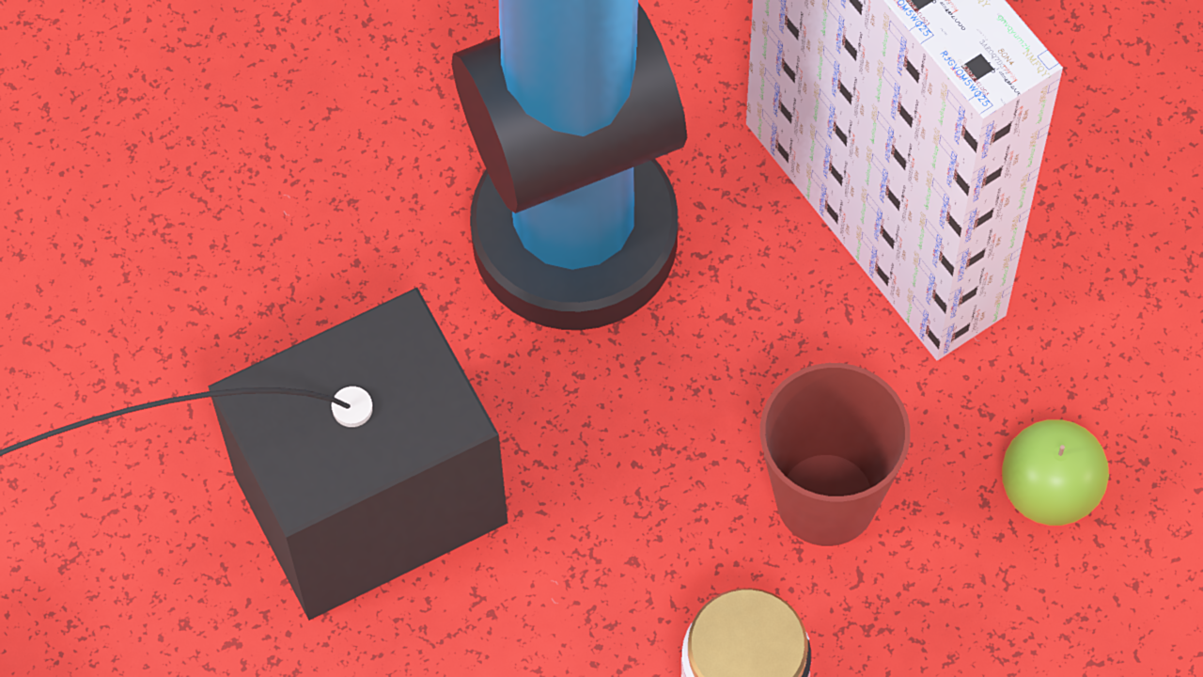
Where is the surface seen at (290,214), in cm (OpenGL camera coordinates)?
(-18.9, 7.5, -207.5)

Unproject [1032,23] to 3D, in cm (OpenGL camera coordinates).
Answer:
(26.9, 19.6, -212.3)

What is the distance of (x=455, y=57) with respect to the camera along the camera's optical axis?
1890mm

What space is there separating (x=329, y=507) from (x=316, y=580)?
8.4cm

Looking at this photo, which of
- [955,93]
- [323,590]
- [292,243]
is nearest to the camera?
[955,93]

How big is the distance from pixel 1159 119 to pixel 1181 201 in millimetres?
57

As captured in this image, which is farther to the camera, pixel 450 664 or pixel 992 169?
pixel 450 664

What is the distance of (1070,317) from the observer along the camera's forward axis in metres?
2.040

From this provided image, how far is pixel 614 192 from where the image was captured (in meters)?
1.950

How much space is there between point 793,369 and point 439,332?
0.248 metres

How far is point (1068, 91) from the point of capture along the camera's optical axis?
6.900ft

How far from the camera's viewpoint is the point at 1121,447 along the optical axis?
2005 millimetres

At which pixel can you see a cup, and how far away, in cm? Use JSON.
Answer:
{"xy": [833, 449], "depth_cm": 199.6}

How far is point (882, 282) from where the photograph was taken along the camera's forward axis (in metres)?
2.037

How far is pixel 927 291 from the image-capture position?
1.975 m

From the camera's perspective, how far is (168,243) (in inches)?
81.43

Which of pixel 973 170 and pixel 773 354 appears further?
pixel 773 354

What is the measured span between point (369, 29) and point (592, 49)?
1.267 ft
